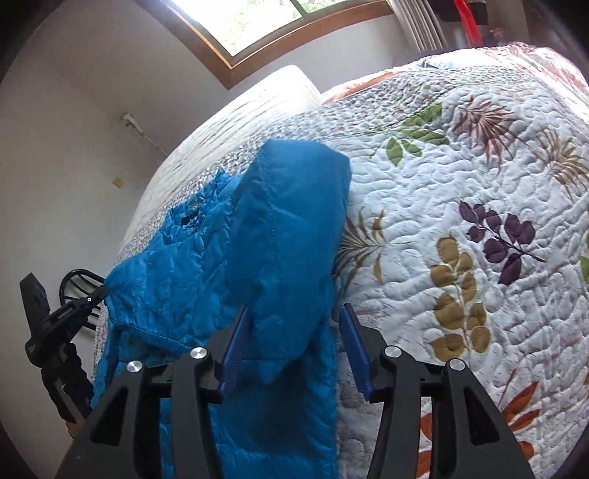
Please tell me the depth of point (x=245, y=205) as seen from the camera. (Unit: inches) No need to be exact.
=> 5 inches.
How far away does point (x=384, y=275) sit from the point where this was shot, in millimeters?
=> 156 millimeters.
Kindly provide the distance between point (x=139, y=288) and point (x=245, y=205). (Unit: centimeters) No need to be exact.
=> 25 centimeters.
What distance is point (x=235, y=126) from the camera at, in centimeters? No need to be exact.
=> 57 centimeters.
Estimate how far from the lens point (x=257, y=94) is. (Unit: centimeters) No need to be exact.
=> 68 centimeters.
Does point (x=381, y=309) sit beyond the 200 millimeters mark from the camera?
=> Nope.
